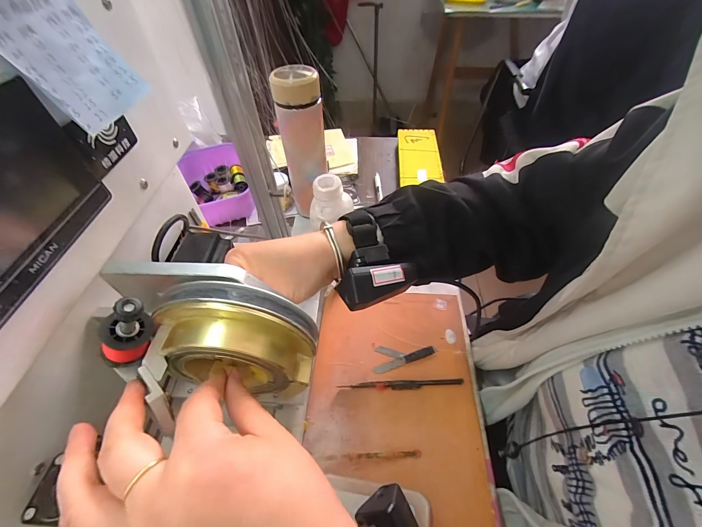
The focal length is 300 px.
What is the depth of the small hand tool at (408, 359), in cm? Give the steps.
Edges: (374, 350), (435, 351)
Real size across the view ≈ 7.5 cm
Apparent size = √((435 − 374)² + (351 − 350)²) = 61 px
Distance from the camera = focal length × real size ÷ apparent size = 300 × 7.5 ÷ 61 = 36.9 cm
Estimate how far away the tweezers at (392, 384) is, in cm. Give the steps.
Edges: (336, 386), (463, 383)
Real size across the view ≈ 14.6 cm
Apparent size = √((463 − 336)² + (386 − 383)²) = 127 px
Distance from the camera = focal length × real size ÷ apparent size = 300 × 14.6 ÷ 127 = 34.5 cm
